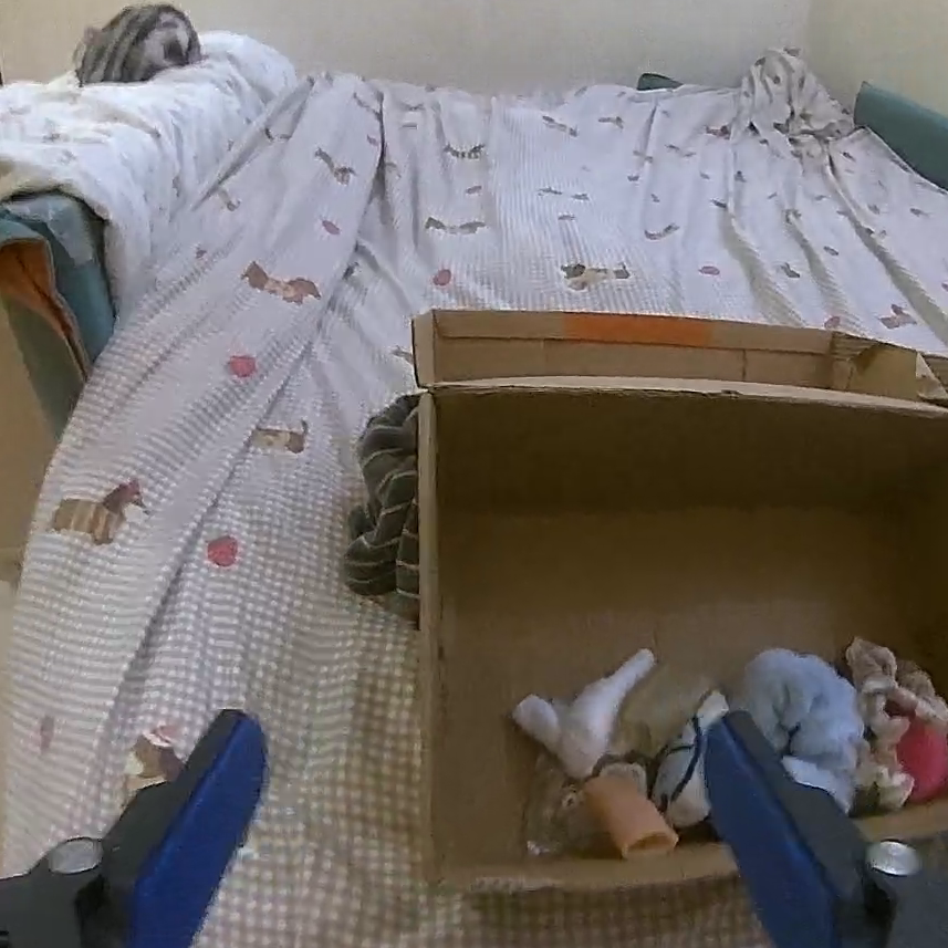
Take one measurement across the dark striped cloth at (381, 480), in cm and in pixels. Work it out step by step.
Actual size ~ 11.3 cm
Edge pixels: (381, 410), (381, 603)
Size in the image = 603 - 410 = 193 px
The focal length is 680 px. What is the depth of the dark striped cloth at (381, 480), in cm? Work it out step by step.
Depth = focal length * actual size / size in the image = 680 * 11.3 / 193 = 39.8 cm
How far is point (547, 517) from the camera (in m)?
0.354
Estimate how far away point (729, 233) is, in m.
0.790
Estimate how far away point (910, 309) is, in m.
0.669
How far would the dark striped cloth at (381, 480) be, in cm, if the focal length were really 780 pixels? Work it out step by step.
Depth = focal length * actual size / size in the image = 780 * 11.3 / 193 = 45.7 cm
